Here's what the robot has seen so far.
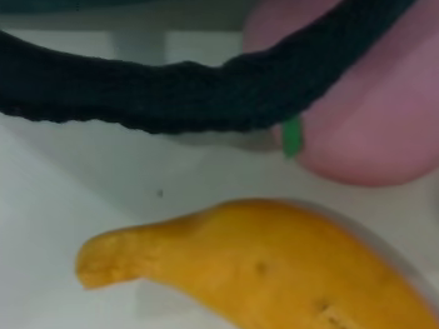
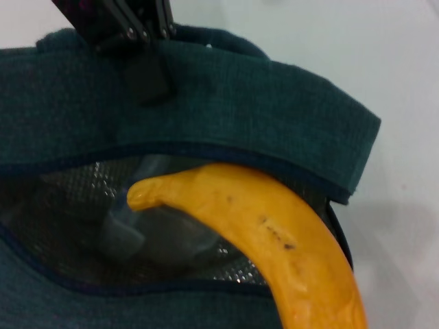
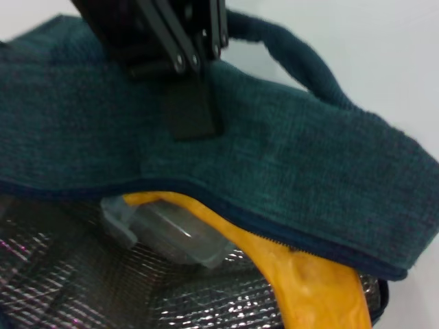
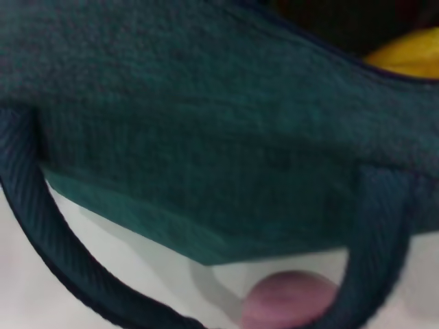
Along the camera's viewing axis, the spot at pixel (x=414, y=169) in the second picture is 40.4 cm out.
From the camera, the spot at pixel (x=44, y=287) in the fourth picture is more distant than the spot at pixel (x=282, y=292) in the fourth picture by 3.7 cm.
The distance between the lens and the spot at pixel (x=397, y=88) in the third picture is 38.8 cm.
